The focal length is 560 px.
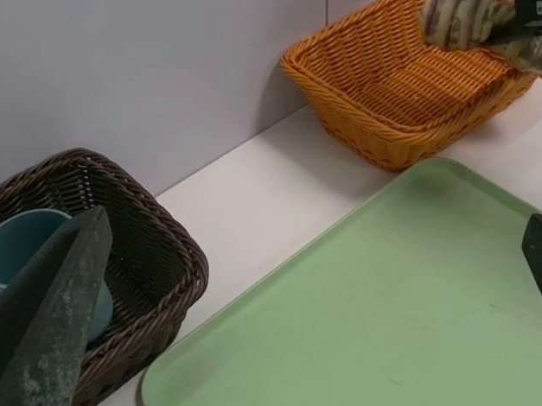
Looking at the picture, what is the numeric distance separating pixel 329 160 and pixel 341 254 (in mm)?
132

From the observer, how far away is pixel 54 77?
1.457 ft

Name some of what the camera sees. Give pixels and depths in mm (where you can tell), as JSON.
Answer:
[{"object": "bare green tray", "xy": [394, 363], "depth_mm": 435}, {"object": "blue cup", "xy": [18, 250]}]

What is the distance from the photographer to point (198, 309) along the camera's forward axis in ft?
1.61

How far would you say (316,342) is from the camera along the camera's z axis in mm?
455

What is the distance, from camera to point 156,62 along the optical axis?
1.644ft

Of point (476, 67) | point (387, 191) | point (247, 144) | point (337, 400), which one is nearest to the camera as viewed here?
point (337, 400)

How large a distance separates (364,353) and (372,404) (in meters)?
0.04

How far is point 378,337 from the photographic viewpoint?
1.484 feet

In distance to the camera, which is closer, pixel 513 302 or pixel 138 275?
pixel 513 302

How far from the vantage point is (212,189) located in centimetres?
59.6

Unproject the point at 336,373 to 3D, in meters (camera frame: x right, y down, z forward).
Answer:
(0.052, 0.136, 0.434)

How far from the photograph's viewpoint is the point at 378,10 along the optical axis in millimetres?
645

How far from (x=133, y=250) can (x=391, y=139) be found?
0.25 metres

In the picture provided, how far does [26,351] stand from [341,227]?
463 mm

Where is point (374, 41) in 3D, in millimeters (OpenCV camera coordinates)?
(120, -184, 655)

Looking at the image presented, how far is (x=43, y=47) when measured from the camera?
42.6 cm

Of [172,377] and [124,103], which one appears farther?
[124,103]
